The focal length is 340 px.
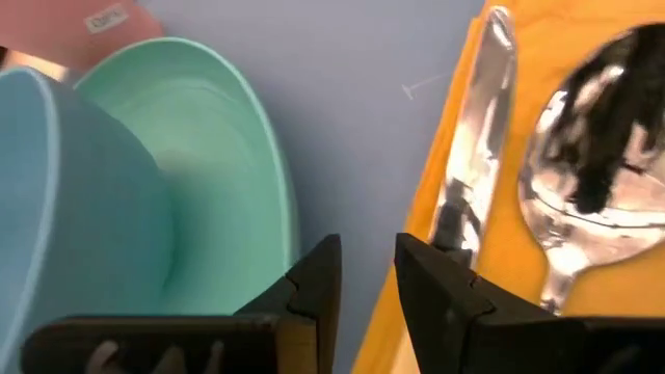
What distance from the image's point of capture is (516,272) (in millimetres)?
110

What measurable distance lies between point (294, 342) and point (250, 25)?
21.3 centimetres

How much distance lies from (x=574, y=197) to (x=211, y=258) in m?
0.156

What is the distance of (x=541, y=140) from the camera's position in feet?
0.355

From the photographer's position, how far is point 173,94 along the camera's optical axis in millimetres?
198

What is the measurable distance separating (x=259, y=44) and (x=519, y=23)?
142mm

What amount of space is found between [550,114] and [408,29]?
3.05 inches

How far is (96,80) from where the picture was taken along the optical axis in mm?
198

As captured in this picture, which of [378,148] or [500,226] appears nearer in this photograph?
[500,226]

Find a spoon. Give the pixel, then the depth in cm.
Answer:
(596, 178), 10.0 cm

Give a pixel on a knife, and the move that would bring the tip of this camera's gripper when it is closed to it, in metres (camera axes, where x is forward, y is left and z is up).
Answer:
(480, 135), offset (0.007, -0.040, 0.037)

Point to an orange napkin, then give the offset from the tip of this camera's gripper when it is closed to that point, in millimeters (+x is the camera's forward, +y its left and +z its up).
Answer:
[540,52], offset (11, -64, 67)

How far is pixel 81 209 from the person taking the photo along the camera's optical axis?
0.108m

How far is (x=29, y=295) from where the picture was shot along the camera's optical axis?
0.093m

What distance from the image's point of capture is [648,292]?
9.4 cm

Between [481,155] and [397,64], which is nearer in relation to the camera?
[481,155]

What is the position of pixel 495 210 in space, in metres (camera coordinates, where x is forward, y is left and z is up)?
(0.118, -0.056, -0.008)

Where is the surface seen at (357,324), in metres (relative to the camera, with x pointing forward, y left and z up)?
(0.139, -0.009, -0.057)

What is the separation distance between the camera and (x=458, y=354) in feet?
0.205
